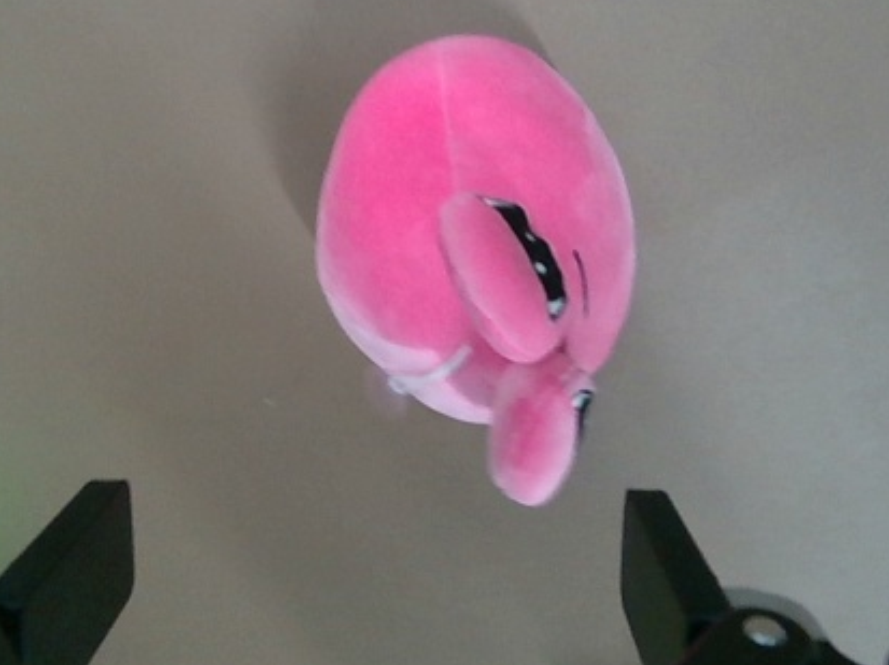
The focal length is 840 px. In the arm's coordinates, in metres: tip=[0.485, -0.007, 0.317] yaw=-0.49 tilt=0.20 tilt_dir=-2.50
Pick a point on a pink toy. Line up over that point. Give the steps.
Pink toy: at (478, 239)
Where the gripper would land: (439, 272)
Gap right in the image ≈ 0.016 m
Gap up in the image ≈ 0.022 m
Image right, in the arm's axes = (cos(yaw), sin(yaw)) = (cos(-0.49), sin(-0.49)) = (0.882, -0.471)
Image up, in the arm's axes = (-sin(yaw), cos(yaw)) = (0.471, 0.882)
Move = gap right * image right + gap up * image up = 0.016 * (0.882, -0.471) + 0.022 * (0.471, 0.882) = (0.024, 0.012) m
Goal = tip + move = (0.485, -0.007) + (0.024, 0.012) = (0.509, 0.005) m
Distance to move = sqrt(0.024^2 + 0.012^2) = 0.027 m
Lined up before moving (within 0.02 m)? 0.027 >= 0.02, so no
